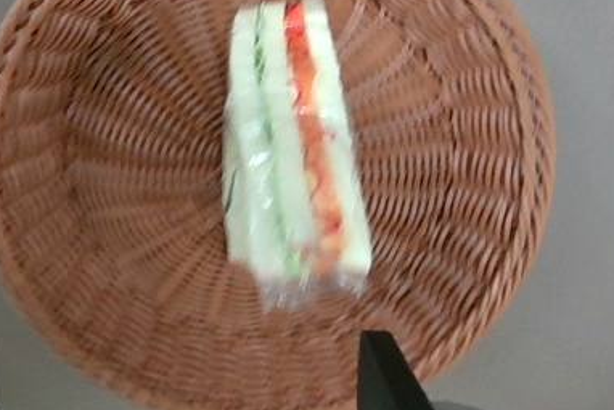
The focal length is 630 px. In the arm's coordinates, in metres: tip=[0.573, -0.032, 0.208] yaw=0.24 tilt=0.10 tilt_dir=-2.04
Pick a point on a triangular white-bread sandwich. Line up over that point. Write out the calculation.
Triangular white-bread sandwich: pixel (291, 142)
Where the gripper would land: (220, 171)
Gap right in the image ≈ 0.034 m
Gap up in the image ≈ 0.025 m
Image right, in the arm's axes = (cos(yaw), sin(yaw)) = (cos(0.24), sin(0.24)) = (0.971, 0.238)
Image up, in the arm's axes = (-sin(yaw), cos(yaw)) = (-0.238, 0.971)
Move = gap right × image right + gap up × image up = 0.034 × (0.971, 0.238) + 0.025 × (-0.238, 0.971) = (0.027, 0.032) m
New position = tip + move = (0.573, -0.032) + (0.027, 0.032) = (0.600, 0.000) m
Distance to move = √(0.027² + 0.032²) = 0.042 m
Already lined up (within 0.02 m)? 0.042 ≥ 0.02, so no
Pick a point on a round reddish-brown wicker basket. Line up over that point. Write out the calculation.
Round reddish-brown wicker basket: pixel (110, 214)
Where the gripper would land: (220, 171)
Gap right in the image ≈ -0.066 m
Gap up in the image ≈ -0.039 m
Image right, in the arm's axes = (cos(yaw), sin(yaw)) = (cos(0.24), sin(0.24)) = (0.971, 0.238)
Image up, in the arm's axes = (-sin(yaw), cos(yaw)) = (-0.238, 0.971)
Move = gap right × image right + gap up × image up = -0.066 × (0.971, 0.238) + (-0.039) × (-0.238, 0.971) = (-0.055, -0.054) m
New position = tip + move = (0.573, -0.032) + (-0.055, -0.054) = (0.518, -0.086) m
Distance to move = √((-0.055)² + (-0.054)²) = 0.077 m
Already lined up (within 0.02 m)? 0.077 ≥ 0.02, so no
